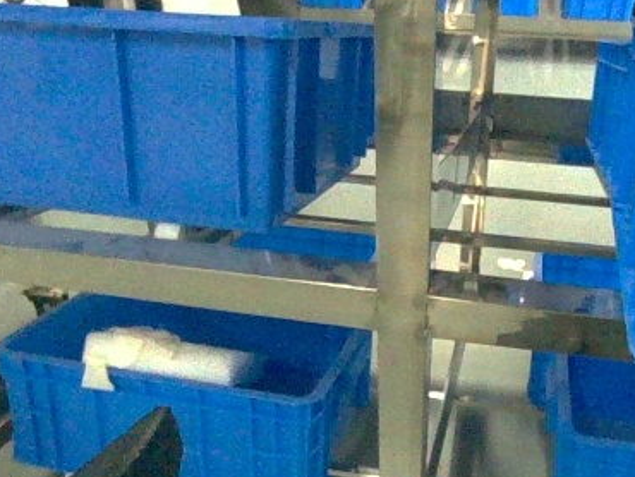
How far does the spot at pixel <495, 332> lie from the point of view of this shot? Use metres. Around 0.504 metres.
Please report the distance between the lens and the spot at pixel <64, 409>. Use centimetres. Around 88.5 centimetres.
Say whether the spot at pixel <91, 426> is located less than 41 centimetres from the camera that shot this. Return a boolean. False
